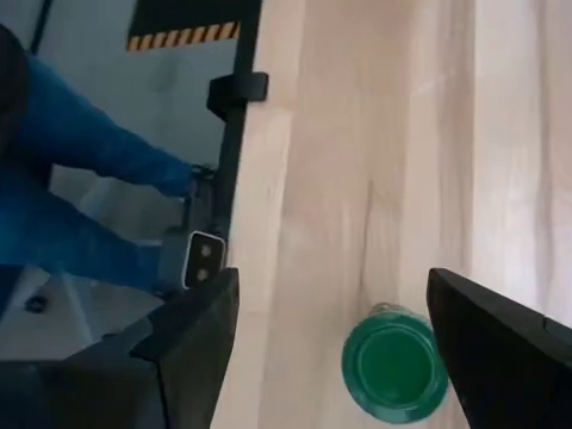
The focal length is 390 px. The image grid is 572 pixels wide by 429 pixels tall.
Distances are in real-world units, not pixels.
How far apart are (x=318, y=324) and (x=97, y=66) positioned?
1833 millimetres

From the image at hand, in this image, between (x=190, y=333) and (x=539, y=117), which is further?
(x=539, y=117)

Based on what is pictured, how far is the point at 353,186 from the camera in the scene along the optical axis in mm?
292

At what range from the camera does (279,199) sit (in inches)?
12.29

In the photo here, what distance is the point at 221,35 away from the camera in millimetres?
1488

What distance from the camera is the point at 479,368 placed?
3.17 inches

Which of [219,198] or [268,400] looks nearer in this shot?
[268,400]

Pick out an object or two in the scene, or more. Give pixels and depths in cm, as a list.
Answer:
- green lid [393, 366]: 15.8 cm

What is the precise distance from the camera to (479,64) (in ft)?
0.912

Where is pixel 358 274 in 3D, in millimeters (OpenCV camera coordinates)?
(52, 43, 277)

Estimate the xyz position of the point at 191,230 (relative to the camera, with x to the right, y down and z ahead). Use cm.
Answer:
(-6.8, 1.1, 27.9)

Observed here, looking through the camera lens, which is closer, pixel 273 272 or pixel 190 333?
pixel 190 333

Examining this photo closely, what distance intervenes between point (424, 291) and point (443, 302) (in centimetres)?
17.5

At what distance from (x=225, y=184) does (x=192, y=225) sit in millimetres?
60

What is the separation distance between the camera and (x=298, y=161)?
313mm

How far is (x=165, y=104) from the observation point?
151.7cm

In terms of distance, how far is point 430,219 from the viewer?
0.267 meters

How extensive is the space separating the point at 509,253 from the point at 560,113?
0.101 meters
